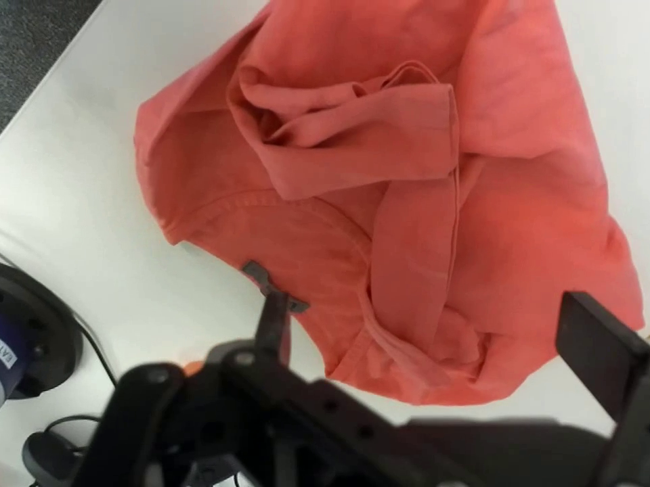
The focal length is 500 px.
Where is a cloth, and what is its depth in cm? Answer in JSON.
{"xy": [367, 153], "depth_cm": 26.9}
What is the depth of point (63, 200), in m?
0.377
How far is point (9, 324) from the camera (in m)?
0.422
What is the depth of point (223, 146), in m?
0.338
